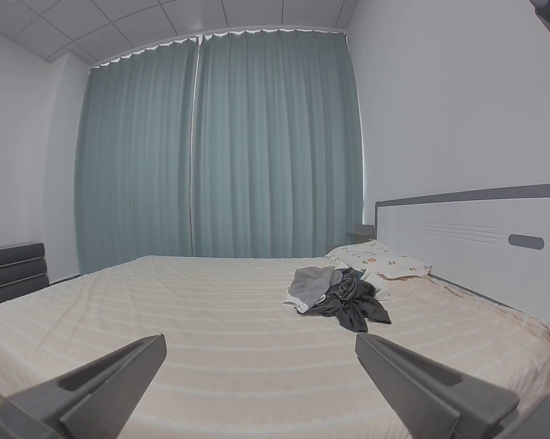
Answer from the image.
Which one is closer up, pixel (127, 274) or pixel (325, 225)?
Pixel (127, 274)
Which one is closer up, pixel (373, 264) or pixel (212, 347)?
Pixel (212, 347)
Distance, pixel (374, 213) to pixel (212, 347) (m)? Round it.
Approx. 1.7 m
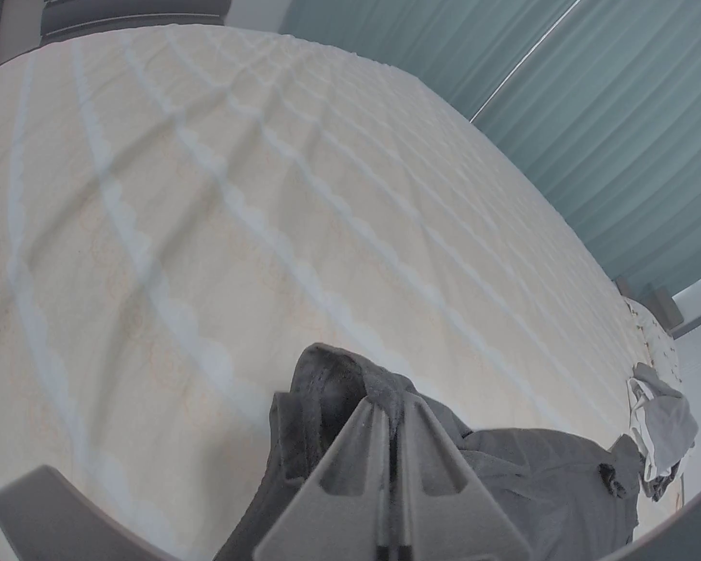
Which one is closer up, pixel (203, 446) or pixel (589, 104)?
Pixel (203, 446)
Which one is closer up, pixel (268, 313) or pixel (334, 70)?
Pixel (268, 313)
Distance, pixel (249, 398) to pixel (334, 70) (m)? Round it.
Approx. 0.6 m
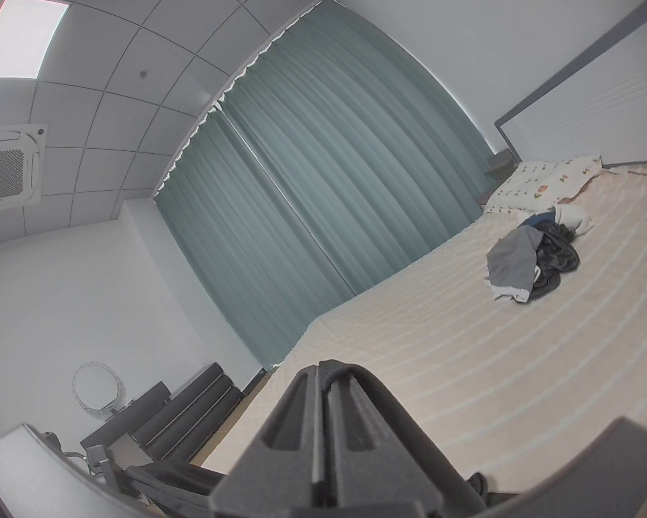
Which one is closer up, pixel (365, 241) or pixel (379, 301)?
Pixel (379, 301)
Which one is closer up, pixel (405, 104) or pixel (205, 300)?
Pixel (405, 104)
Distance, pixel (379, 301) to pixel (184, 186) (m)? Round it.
Approx. 2.6 m
